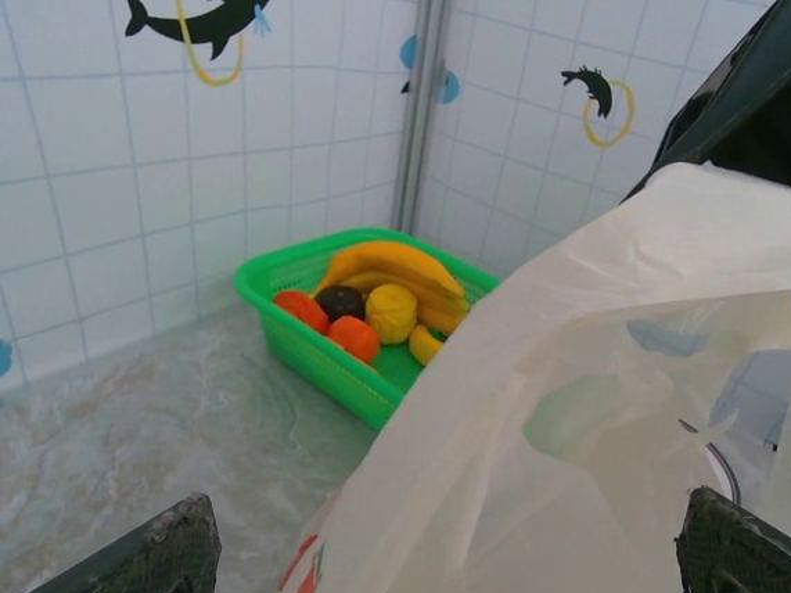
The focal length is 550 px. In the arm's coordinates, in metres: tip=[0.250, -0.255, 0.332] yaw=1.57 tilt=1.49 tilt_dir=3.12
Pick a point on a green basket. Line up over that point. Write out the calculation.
Green basket: at (365, 391)
Where the gripper would land: below the image
Offset right in the image ≈ -0.034 m
Offset up in the image ≈ 0.349 m
Image right, in the arm's axes = (cos(yaw), sin(yaw)) = (cos(1.57), sin(1.57)) = (0.001, 1.000)
Image up, in the arm's axes = (-sin(yaw), cos(yaw)) = (-1.000, 0.001)
Move = offset right × image right + offset up × image up = -0.034 × (0.001, 1.000) + 0.349 × (-1.000, 0.001) = (-0.349, -0.034) m
Target = tip + move = (0.250, -0.255) + (-0.349, -0.034) = (-0.099, -0.289) m
Length of the move = √((-0.349)² + (-0.034)²) = 0.351 m
Lined up to begin with (within 0.02 m)? 0.351 ≥ 0.02, so no
